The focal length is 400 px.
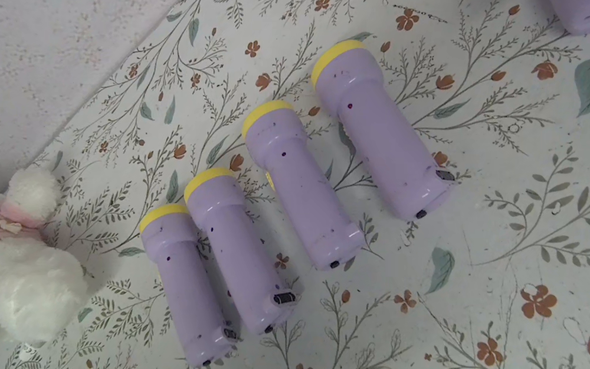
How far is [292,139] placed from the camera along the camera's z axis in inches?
11.28

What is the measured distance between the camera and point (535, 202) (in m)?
0.236

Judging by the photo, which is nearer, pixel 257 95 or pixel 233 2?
pixel 257 95

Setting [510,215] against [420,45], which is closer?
[510,215]

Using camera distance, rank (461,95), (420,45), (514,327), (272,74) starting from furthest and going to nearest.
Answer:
1. (272,74)
2. (420,45)
3. (461,95)
4. (514,327)

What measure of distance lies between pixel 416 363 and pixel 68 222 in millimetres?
398

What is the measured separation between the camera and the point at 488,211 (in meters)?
0.246

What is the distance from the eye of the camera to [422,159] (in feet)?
0.792

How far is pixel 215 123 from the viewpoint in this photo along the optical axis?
1.230 feet

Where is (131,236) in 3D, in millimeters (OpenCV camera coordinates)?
(-167, 49, 389)

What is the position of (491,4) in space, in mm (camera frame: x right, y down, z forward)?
(130, -113, 280)

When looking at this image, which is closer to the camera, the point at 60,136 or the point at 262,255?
the point at 262,255

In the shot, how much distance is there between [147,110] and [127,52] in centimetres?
13.0

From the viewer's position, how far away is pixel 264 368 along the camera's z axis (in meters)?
0.285

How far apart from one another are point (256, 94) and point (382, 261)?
0.593 feet

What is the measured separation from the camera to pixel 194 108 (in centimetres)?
39.4

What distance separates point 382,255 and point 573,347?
0.349ft

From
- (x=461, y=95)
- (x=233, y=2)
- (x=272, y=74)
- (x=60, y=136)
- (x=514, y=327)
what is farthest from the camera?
(x=60, y=136)

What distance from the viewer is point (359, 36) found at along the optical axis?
12.74 inches

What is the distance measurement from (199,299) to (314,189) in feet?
0.387

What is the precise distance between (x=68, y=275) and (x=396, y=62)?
1.000ft

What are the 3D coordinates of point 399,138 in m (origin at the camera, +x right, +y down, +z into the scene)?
(0.062, -0.026, 0.250)

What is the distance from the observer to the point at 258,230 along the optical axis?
0.319m
